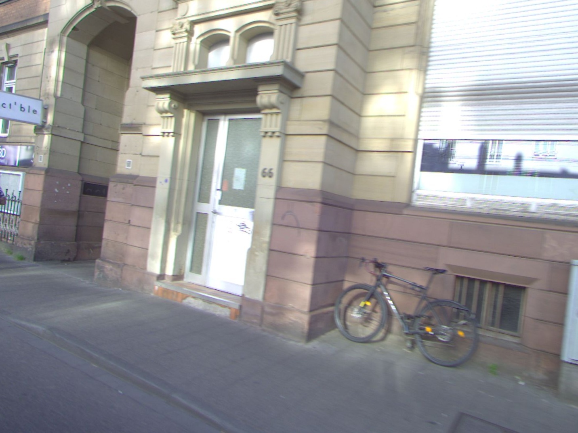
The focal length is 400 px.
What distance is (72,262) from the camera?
909 centimetres

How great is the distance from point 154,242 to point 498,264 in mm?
4871

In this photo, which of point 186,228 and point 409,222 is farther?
point 186,228

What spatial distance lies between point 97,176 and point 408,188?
24.3 feet

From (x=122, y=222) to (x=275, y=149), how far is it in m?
3.23

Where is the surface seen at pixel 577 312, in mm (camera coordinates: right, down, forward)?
(2793, 896, 3658)

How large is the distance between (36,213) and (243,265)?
529cm

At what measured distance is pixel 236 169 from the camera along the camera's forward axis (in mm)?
5986

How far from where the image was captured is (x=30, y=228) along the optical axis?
27.9 feet

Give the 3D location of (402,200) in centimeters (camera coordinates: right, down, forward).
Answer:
(150, -20, 518)

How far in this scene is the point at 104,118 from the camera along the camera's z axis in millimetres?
9536

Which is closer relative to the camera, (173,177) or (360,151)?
(360,151)

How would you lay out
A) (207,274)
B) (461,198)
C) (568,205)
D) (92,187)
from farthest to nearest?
(92,187) > (207,274) > (461,198) > (568,205)

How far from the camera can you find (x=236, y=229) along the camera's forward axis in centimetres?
596

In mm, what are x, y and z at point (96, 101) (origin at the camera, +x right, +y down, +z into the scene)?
(-4308, -2485, 9364)

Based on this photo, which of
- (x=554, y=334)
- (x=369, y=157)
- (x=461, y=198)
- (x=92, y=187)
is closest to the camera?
(x=554, y=334)

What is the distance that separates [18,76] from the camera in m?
11.5

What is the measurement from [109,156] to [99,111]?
0.99 m

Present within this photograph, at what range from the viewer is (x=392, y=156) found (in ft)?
17.3

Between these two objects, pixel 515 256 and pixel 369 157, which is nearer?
pixel 515 256

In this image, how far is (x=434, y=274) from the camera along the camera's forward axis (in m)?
4.79

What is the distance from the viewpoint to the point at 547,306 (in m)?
4.12

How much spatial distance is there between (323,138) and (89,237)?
6898 millimetres
